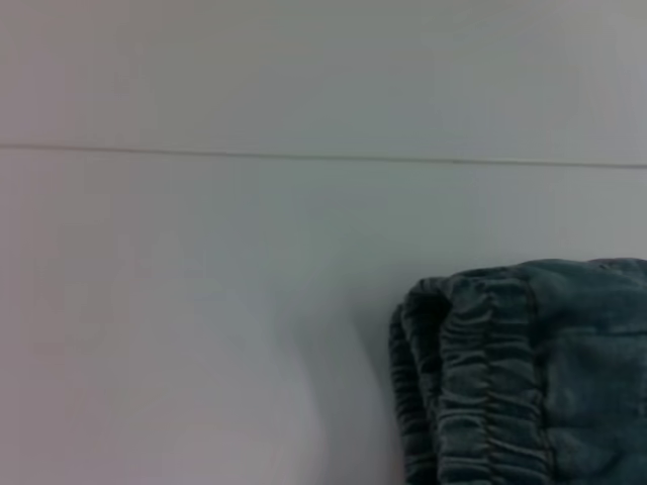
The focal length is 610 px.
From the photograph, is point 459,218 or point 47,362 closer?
point 47,362

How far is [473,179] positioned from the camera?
0.395m

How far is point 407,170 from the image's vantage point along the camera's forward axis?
386 mm

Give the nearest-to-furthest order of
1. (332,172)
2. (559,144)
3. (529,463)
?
(529,463)
(332,172)
(559,144)

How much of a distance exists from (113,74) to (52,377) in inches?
8.22

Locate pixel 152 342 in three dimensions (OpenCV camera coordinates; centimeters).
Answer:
(-7.1, 4.2, 26.7)

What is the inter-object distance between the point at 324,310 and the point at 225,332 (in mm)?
49

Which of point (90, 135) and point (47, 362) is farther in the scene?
point (90, 135)

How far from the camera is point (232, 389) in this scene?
0.848 feet

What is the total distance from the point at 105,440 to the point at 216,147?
180 mm

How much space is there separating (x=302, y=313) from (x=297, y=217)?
0.212ft

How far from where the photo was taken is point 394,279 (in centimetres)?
32.0

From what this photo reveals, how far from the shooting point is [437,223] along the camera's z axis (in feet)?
1.174

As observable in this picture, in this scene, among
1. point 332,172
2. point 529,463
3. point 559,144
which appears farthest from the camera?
point 559,144

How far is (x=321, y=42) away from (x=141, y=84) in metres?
0.153

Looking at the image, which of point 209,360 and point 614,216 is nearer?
point 209,360

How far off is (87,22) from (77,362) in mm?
260

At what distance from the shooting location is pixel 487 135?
0.434m

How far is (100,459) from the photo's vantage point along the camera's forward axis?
238 mm

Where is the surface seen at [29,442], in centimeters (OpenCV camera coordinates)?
(-11.0, 7.5, 23.8)

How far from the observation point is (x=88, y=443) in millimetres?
240

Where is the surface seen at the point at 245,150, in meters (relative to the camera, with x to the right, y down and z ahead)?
(-0.042, -0.057, 0.364)

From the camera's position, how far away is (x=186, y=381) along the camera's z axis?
0.258 metres
